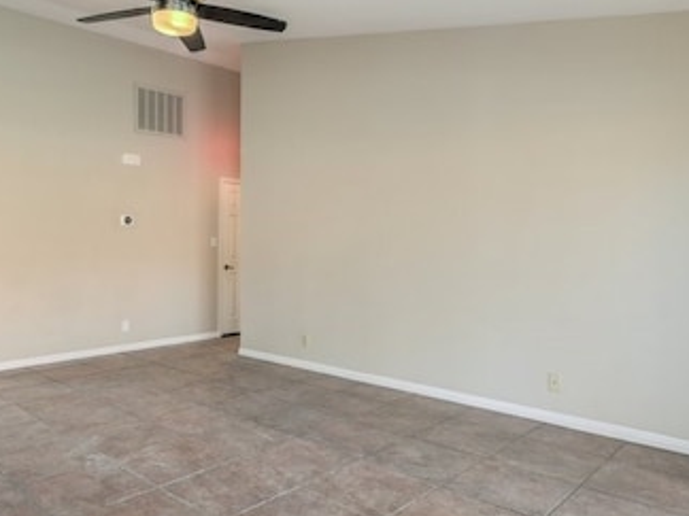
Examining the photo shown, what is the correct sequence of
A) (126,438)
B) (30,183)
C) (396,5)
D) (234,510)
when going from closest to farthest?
(234,510)
(126,438)
(396,5)
(30,183)

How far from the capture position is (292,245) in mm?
5851

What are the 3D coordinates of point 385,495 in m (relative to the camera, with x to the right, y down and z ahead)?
(0.20, 1.27, 3.15)

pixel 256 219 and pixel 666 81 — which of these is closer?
pixel 666 81

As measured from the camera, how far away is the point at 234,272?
295 inches

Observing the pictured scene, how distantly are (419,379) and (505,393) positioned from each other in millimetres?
730

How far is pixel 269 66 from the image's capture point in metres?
5.95

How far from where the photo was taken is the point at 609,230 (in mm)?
4206

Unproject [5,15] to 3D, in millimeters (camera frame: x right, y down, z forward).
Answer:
(-3194, -2279, 5090)

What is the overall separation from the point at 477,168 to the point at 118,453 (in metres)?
3.35

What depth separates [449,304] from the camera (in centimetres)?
489

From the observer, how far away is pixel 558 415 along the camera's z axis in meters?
4.45

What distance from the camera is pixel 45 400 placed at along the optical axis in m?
4.43

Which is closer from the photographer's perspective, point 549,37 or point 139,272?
point 549,37

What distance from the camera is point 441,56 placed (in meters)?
4.87

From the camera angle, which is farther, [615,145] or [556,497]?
[615,145]

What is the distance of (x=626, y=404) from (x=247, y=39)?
15.4 feet

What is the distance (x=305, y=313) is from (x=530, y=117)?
8.99 ft

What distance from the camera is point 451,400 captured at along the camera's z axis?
4894 millimetres

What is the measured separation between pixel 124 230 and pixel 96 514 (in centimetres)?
397

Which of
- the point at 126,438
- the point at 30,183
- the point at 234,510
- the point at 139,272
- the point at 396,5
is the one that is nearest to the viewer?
the point at 234,510

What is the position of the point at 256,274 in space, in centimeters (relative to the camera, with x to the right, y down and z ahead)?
(-97, 17, 611)

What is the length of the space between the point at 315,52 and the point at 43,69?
2691 mm
